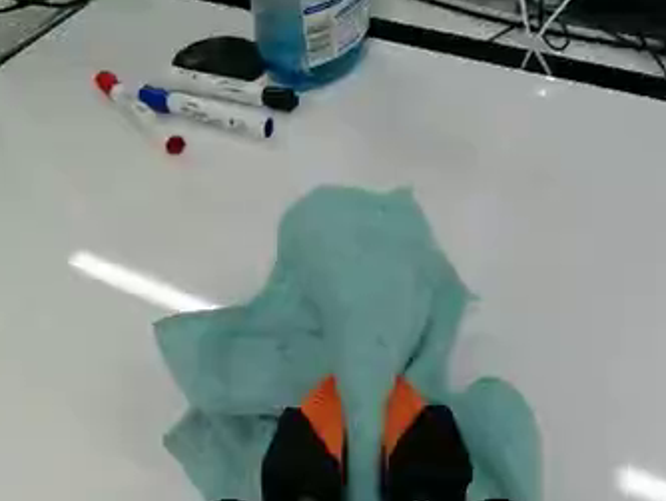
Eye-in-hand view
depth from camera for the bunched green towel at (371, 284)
about 18.5 cm

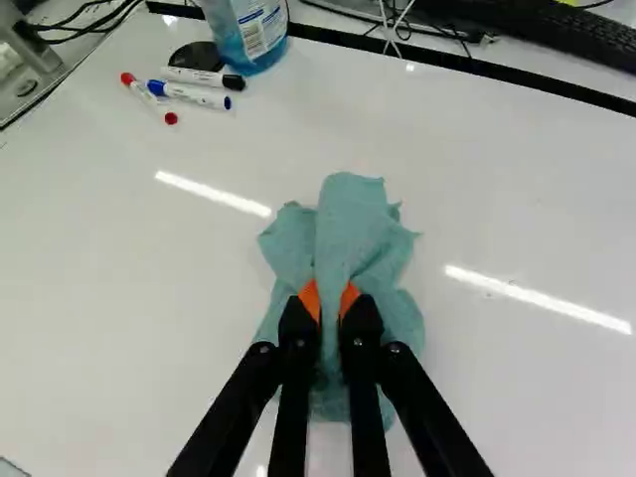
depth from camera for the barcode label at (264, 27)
about 30.3 cm

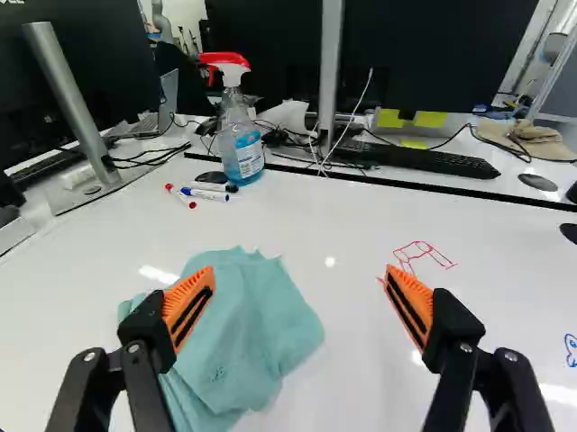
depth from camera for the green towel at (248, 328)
about 23.7 cm

